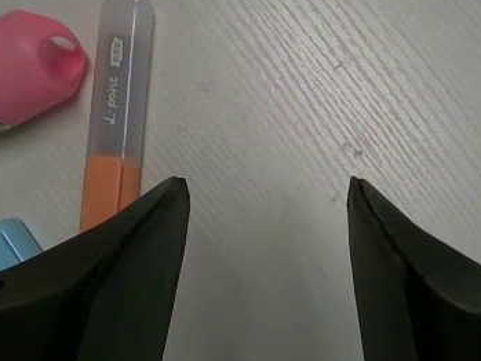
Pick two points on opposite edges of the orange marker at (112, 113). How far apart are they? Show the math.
Real size ≈ 2.3 cm
Edge pixels: (91, 111), (145, 117)
Size in the image = √((145 − 91)² + (117 − 111)²) = 54 px
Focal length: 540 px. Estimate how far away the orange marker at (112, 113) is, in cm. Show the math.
Distance from the camera = focal length × real size / size in the image = 540 × 2.3 / 54 = 23.0 cm
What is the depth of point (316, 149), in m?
0.243
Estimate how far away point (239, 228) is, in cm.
24.1
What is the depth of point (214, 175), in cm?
24.3
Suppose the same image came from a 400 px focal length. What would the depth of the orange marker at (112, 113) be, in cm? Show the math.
Distance from the camera = focal length × real size / size in the image = 400 × 2.3 / 54 = 17.0 cm
